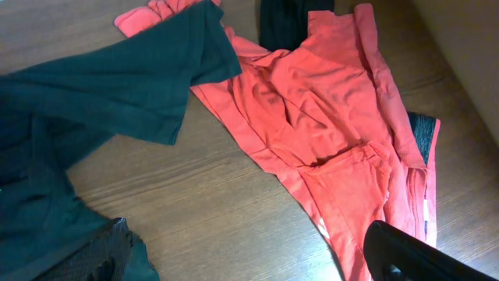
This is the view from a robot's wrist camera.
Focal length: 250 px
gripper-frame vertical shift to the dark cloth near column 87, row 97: 3.3 cm down
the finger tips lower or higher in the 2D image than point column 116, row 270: higher
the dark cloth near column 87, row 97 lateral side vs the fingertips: left
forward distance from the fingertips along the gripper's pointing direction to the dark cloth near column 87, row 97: 31.6 cm
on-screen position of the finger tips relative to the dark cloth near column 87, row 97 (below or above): below
